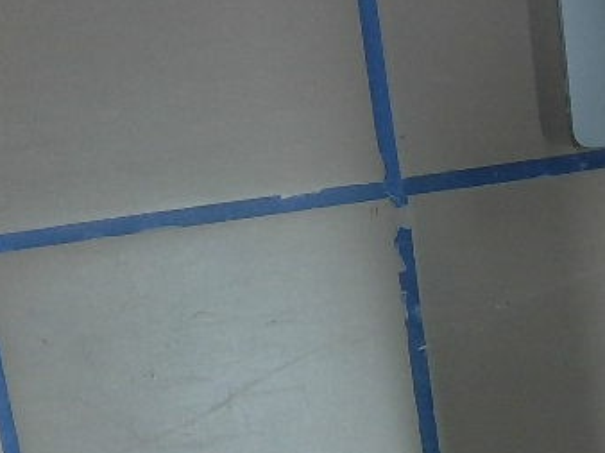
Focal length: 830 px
> Along the viewing direction, how far away is the spot at pixel 289,400? Answer in a sentence.
The estimated depth of the spot at pixel 289,400 from the camera is 471 millimetres.
> depth from camera for the spot at pixel 464,185
Answer in a sentence.
The z-distance from the camera to the spot at pixel 464,185 is 452 millimetres.
> From where this photo was taken, how far away is the spot at pixel 208,421? Answer in a sentence.
Looking through the camera, the spot at pixel 208,421 is about 477 millimetres away.
> What's the depth of the spot at pixel 577,31 in this frame? Answer in a sentence.
The image puts the spot at pixel 577,31 at a depth of 432 millimetres.
